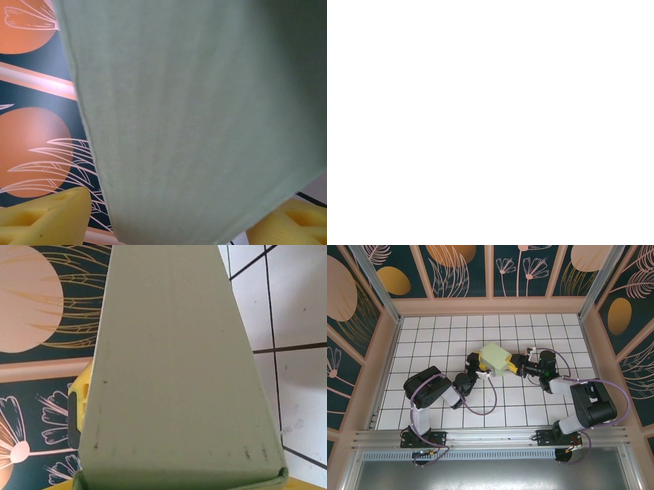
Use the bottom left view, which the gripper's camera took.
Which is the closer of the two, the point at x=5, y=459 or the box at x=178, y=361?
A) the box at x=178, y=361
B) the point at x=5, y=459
A
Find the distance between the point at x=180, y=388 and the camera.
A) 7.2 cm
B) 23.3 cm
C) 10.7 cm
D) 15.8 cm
A
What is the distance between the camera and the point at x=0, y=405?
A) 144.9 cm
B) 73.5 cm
B
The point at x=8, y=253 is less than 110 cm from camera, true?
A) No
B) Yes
B
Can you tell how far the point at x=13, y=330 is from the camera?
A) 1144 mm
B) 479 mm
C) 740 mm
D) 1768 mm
C
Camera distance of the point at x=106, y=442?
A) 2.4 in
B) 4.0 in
A
